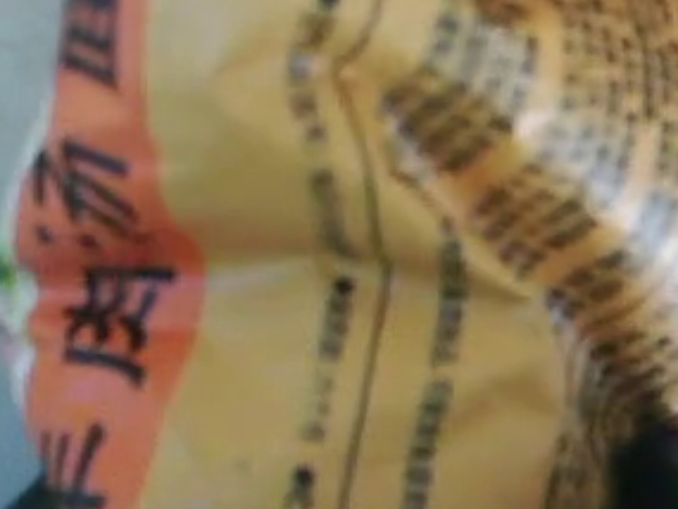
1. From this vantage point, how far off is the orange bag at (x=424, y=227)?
78 millimetres
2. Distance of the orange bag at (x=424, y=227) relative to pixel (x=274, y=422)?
16 millimetres
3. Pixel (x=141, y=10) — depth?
71 millimetres
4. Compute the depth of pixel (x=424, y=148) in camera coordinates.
79 millimetres
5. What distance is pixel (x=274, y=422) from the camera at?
77 millimetres
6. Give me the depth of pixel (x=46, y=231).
77 millimetres
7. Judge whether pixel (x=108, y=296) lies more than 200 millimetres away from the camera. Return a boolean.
false
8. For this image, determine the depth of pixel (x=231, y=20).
71 millimetres
